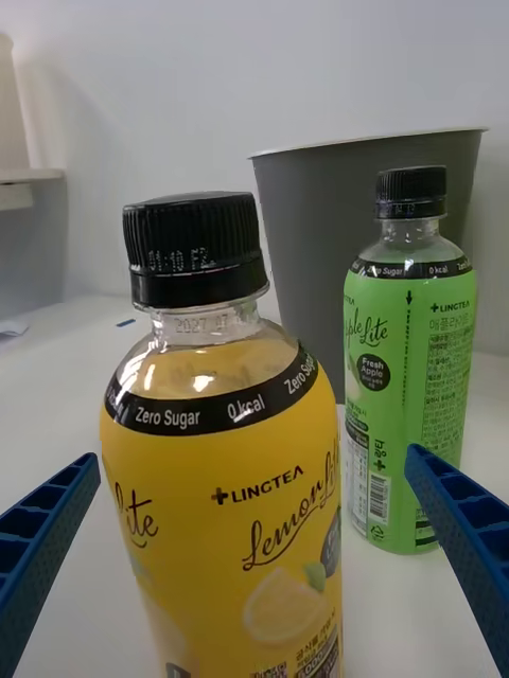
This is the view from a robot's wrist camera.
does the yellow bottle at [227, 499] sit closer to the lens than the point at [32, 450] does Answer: yes
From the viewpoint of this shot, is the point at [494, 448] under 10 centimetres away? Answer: no
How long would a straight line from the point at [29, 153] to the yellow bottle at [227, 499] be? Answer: ~0.954 metres
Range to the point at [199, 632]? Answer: Depth: 0.102 metres.
